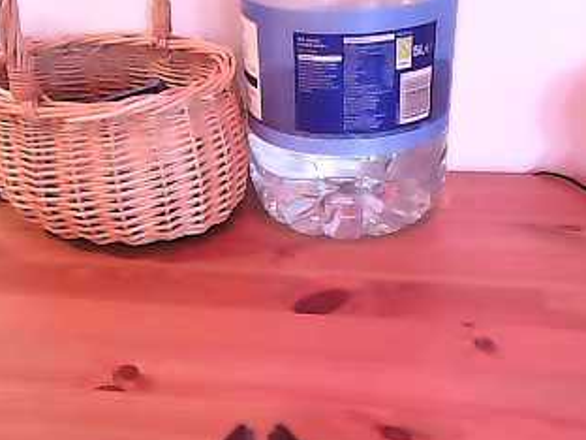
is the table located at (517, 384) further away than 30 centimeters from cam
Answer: yes
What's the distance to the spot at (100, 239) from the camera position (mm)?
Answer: 640 millimeters.
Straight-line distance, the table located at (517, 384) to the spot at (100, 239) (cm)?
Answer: I'd say 32.2 centimeters.
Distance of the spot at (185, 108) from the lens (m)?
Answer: Looks like 0.604 meters.
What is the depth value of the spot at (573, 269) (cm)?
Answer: Close to 61.0 centimeters.
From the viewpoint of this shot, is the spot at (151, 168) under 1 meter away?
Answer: yes
